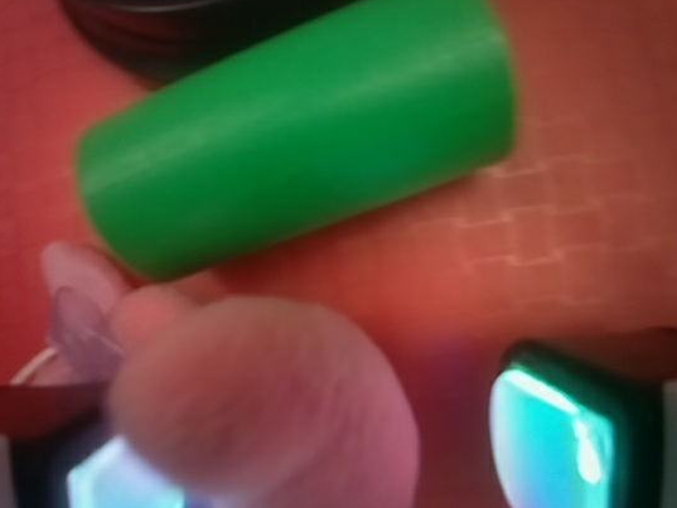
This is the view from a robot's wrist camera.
The point at (566,241) is how far from the point at (322,110)? Give it in millimetres. Digits only.
Answer: 54
What depth does the camera see the point at (322,110) at? Give it in millimetres. Digits only.
Answer: 52
the depth at the point at (409,183)? Give it in millimetres. Digits only.
Answer: 59
Range to the point at (566,241)? Give it in millimetres. Digits only.
Answer: 77
Give me the depth of the point at (153,42). Give it in millimetres. Digits only.
Answer: 71
